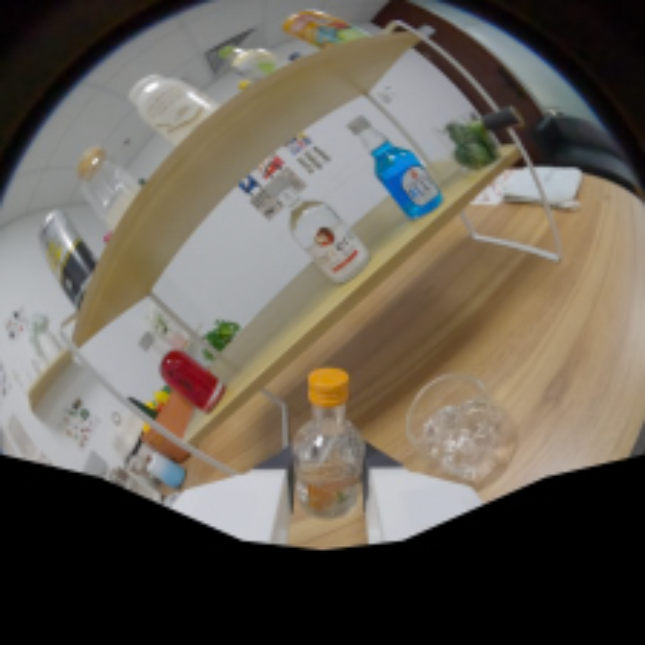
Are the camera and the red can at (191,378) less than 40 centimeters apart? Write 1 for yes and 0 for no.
1

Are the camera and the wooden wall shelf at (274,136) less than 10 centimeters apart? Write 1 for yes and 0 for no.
0

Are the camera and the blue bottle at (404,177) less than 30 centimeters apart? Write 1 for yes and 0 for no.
1

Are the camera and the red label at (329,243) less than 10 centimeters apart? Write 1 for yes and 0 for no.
0

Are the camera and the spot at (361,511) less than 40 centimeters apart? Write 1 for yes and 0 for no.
1

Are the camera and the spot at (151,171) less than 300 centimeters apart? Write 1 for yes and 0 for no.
1

